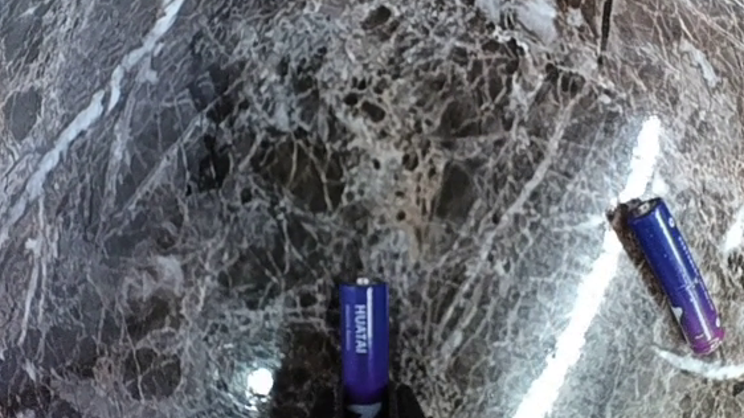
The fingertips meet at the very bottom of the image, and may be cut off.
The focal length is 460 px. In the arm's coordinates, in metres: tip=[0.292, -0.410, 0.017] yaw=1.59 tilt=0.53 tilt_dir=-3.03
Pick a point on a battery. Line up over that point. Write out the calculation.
Battery: at (651, 222)
Going straight down, the gripper lands at: (367, 404)
Error right in the picture ≈ 0.064 m
Error up in the picture ≈ 0.040 m
Picture right, in the arm's axes = (cos(yaw), sin(yaw)) = (cos(1.59), sin(1.59)) = (-0.019, 1.000)
Picture up, in the arm's axes = (-sin(yaw), cos(yaw)) = (-1.000, -0.019)
Move = error right · picture right + error up · picture up = 0.064 · (-0.019, 1.000) + 0.040 · (-1.000, -0.019) = (-0.041, 0.063) m
Goal = tip + move = (0.292, -0.410) + (-0.041, 0.063) = (0.251, -0.347) m
Length of the move = √((-0.041)² + 0.063²) = 0.075 m
Lined up before moving (within 0.02 m)? 0.075 ≥ 0.02, so no
